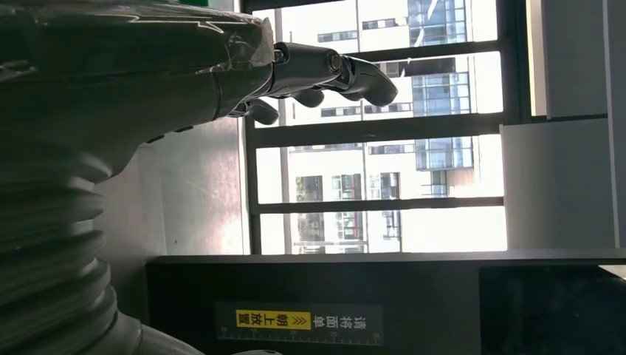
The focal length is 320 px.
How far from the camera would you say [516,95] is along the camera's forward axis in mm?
1713

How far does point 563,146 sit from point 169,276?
1872mm

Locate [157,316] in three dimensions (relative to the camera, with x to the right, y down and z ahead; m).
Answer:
(-0.185, 0.168, 0.374)

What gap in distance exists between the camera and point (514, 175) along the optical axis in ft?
5.323

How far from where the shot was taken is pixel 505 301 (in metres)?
0.313

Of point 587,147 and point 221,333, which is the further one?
point 587,147

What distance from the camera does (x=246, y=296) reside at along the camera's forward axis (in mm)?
356

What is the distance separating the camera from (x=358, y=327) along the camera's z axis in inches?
13.23

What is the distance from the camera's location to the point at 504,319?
31.3 centimetres

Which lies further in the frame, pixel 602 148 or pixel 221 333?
pixel 602 148

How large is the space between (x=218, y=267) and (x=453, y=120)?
1735 mm

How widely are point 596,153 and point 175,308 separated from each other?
1941 mm

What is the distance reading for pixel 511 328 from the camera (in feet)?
1.023

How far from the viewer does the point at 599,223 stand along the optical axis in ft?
4.953

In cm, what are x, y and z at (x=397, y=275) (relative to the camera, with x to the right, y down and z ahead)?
(8.8, 10.5, 33.1)

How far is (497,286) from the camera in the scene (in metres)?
0.315

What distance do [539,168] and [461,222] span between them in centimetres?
47.8

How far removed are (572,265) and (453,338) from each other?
0.135 meters

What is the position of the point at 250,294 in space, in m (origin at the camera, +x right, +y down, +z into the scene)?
(-0.070, 0.134, 0.355)

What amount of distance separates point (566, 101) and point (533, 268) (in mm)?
1681

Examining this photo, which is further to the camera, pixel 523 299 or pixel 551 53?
pixel 551 53
